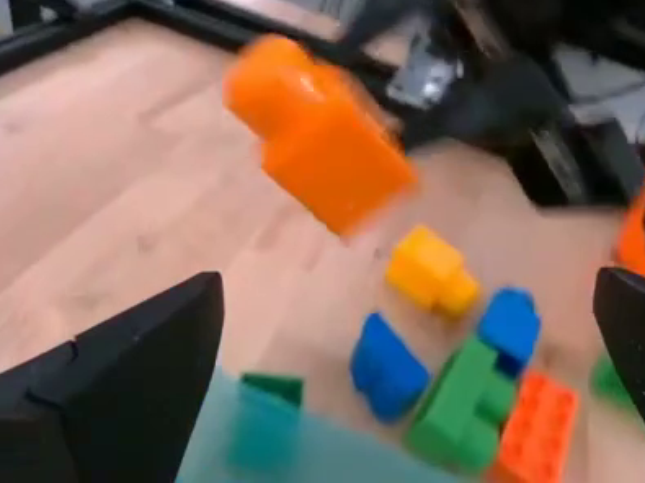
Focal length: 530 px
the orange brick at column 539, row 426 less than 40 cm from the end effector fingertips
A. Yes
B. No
A
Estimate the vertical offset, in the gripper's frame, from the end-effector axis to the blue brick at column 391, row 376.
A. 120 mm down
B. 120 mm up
A
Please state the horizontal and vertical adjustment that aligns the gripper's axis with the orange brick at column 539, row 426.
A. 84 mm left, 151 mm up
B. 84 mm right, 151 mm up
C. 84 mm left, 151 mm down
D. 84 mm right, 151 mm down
D
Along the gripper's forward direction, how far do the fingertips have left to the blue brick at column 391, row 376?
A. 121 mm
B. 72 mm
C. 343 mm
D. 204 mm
A
